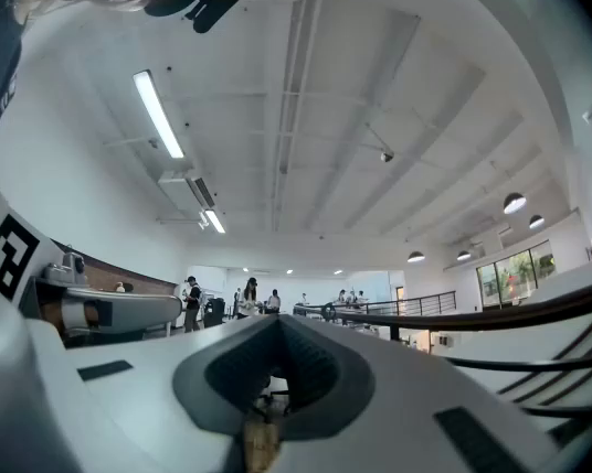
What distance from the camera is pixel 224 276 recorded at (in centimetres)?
567.3

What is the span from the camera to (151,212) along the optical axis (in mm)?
3345

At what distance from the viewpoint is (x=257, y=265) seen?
5461 mm

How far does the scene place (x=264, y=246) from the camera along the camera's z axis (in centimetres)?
565.0

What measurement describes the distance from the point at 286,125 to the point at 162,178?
2281 mm

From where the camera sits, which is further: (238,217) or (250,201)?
(238,217)

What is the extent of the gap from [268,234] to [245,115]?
13.336 ft

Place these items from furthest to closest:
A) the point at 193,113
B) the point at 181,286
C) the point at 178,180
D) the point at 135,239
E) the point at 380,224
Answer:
1. the point at 380,224
2. the point at 181,286
3. the point at 135,239
4. the point at 178,180
5. the point at 193,113

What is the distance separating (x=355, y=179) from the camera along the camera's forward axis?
3.743 m

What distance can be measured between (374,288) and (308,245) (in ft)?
11.033

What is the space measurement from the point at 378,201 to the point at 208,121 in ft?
14.213

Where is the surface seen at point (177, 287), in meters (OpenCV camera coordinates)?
(-3.892, 1.716, 4.598)

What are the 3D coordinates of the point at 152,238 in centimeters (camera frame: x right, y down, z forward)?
(-370.2, 7.7, 344.4)

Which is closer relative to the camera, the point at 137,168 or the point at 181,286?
the point at 137,168

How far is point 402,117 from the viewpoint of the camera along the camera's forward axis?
220.9 centimetres

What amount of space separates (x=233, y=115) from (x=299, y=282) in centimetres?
540.0

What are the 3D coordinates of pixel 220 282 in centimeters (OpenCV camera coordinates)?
(-272.4, 170.6, 555.4)

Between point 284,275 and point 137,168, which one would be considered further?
point 284,275

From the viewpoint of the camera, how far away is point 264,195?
3967 mm

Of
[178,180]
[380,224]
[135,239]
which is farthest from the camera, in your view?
[380,224]

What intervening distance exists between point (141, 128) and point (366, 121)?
146.92 inches

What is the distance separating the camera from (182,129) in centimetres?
213.2

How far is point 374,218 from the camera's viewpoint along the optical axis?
5.312m
